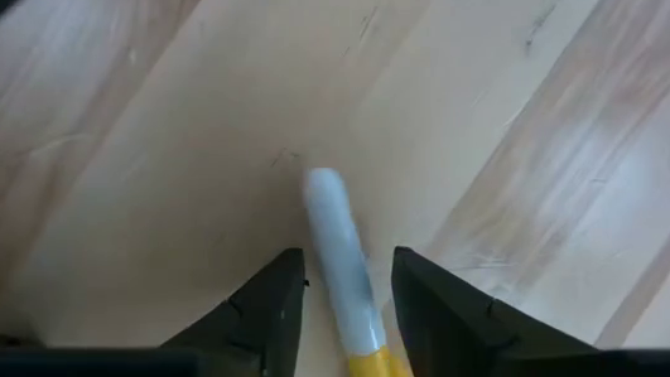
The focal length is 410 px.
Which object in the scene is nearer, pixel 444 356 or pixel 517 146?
pixel 444 356

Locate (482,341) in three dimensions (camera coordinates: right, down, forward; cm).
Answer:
(2.2, 2.3, 6.3)

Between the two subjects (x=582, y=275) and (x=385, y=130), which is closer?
(x=385, y=130)

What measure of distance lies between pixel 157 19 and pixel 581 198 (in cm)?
13.0

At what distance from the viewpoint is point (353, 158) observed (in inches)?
4.04

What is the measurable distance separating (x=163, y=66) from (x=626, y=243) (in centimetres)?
15.5

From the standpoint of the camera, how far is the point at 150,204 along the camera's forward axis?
88mm

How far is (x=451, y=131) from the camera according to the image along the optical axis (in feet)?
0.362

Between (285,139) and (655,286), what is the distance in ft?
0.494

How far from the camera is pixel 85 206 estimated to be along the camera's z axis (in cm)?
8.4

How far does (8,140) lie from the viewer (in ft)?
0.250

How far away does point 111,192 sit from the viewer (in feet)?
0.279

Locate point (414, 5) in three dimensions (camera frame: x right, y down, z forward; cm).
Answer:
(1.9, -4.3, 9.9)

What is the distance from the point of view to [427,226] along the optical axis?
0.377ft

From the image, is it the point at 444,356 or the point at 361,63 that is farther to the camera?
the point at 361,63

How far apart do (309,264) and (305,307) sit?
0.012 m

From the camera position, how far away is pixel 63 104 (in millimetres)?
78

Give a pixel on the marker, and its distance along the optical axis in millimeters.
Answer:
[341, 269], 102 millimeters
